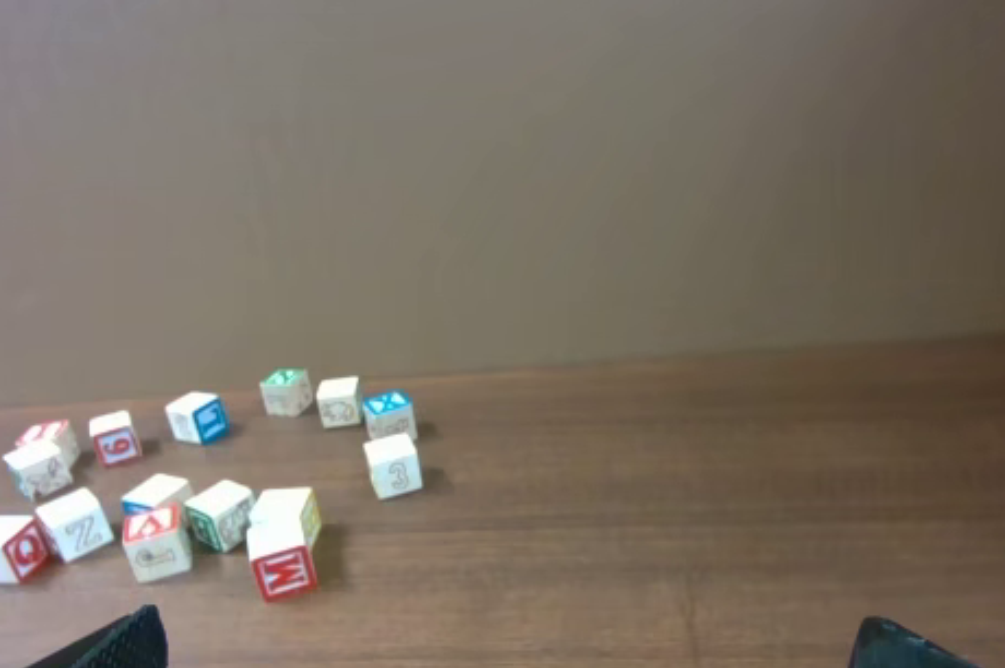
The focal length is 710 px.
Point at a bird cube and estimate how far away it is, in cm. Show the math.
Pixel: (394, 468)
Edge pixels: (386, 436), (400, 494)
Apparent size = √((400 - 386)² + (494 - 436)²) = 60 px
Real size ≈ 3.9 cm
Distance from the camera = focal length × real size / apparent size = 710 × 3.9 / 60 = 46.1 cm
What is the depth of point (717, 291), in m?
0.602
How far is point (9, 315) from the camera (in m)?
0.631
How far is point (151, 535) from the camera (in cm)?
40.1
